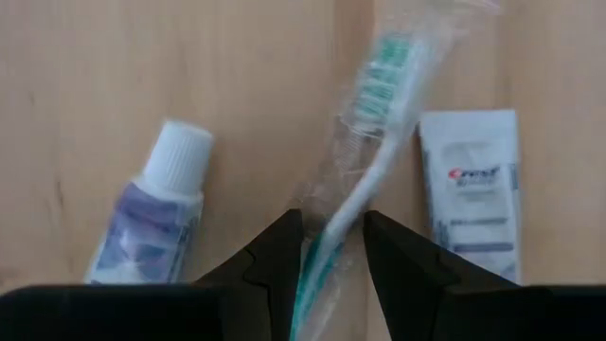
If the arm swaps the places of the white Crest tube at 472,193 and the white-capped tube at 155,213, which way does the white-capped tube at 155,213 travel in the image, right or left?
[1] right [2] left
1

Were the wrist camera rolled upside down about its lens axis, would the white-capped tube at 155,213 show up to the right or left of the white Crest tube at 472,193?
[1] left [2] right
2

